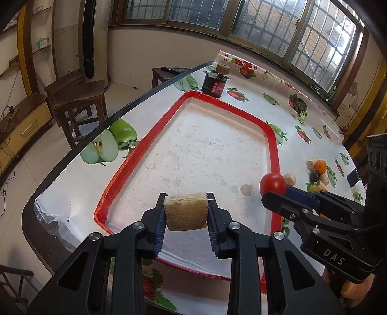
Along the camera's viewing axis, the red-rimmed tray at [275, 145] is 25.4 centimeters out.
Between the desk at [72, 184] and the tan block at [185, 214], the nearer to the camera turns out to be the tan block.
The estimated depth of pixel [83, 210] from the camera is 13.4 centimeters.
